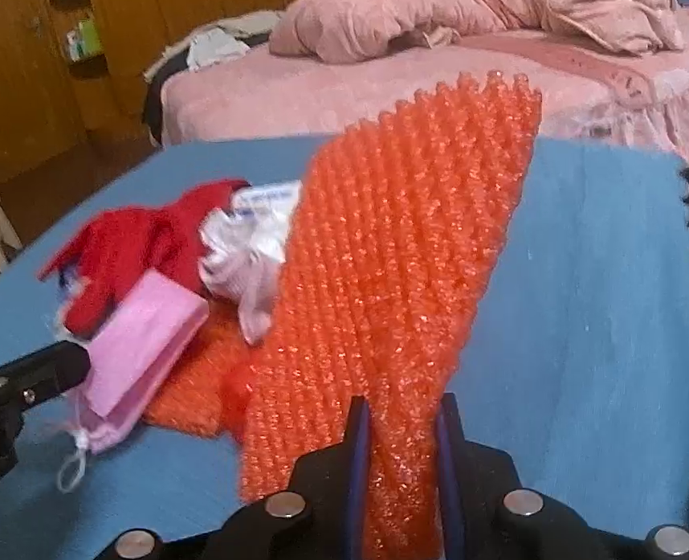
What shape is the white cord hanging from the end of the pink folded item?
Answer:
It forms a small loop.
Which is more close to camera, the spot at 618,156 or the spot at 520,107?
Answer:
spot at 520,107
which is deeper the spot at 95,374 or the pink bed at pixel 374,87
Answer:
pink bed at pixel 374,87
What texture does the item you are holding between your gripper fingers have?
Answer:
Bumpy, with rows of raised knobs
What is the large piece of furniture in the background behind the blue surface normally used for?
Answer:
It is a bed, normally used for sleeping or resting.
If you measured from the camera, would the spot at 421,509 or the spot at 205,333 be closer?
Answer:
spot at 421,509
